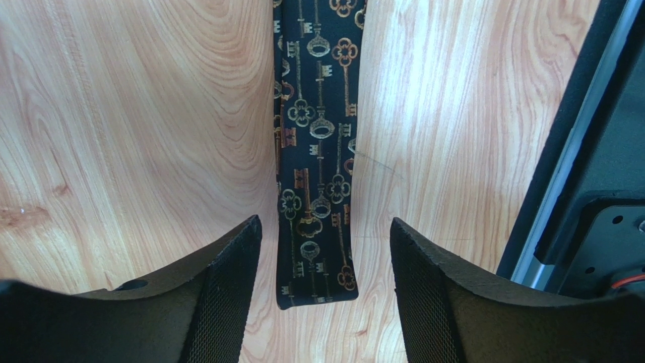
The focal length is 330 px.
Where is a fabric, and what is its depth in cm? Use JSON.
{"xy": [316, 24], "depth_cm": 13.7}
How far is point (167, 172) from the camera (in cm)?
16.9
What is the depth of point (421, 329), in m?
0.100
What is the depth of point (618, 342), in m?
0.037
